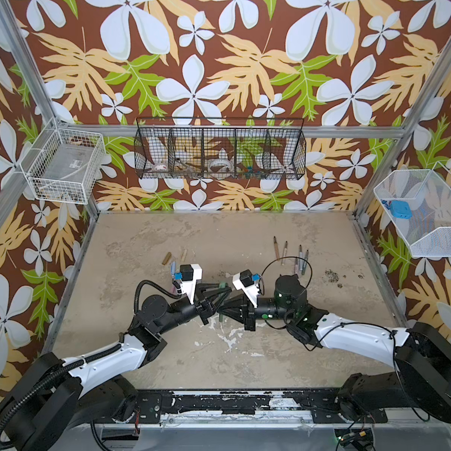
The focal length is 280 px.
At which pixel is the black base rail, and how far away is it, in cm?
(172, 406), 76.3 cm
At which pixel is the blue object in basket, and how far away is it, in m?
(399, 209), 0.871 m
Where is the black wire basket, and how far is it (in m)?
(220, 148), 1.001 m
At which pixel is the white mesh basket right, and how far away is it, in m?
(430, 211), 0.848 m
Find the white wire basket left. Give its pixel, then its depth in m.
(66, 165), 0.873 m
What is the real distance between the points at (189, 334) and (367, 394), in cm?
50.6
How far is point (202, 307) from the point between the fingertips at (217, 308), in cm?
10.2
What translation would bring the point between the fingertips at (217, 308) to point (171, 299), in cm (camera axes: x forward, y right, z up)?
-4.6, -11.7, 3.3
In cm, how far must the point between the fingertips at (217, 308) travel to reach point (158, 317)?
19.9
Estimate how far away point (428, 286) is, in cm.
86.2
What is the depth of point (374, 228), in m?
1.164
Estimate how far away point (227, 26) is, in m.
0.730
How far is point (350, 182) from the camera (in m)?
1.141
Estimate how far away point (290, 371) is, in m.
0.821
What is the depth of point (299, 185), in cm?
115.5
